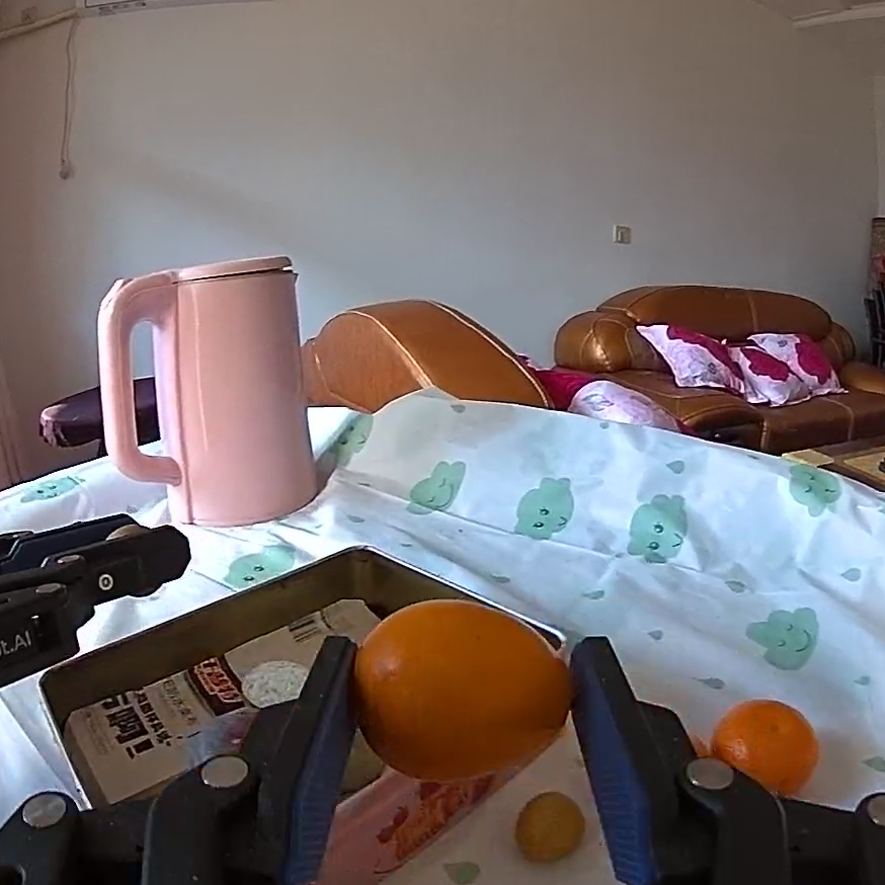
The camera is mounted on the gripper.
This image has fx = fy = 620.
Query: What's the actual width across the orange citrus fruit (centimetres)? Just the number.
Result: 3.7
Query: Estimate, in the real 3D scene, the distance from the orange citrus fruit at pixel [462, 690] to the open tin at pixel [212, 617]. Answer in centimetres. Just the number.
Result: 23.1
Query: What's the depth to the orange citrus fruit (centimetres)? Just the number.
Result: 10.0
Query: Estimate depth: the open tin. Answer in centimetres. Just the number.
Result: 29.1
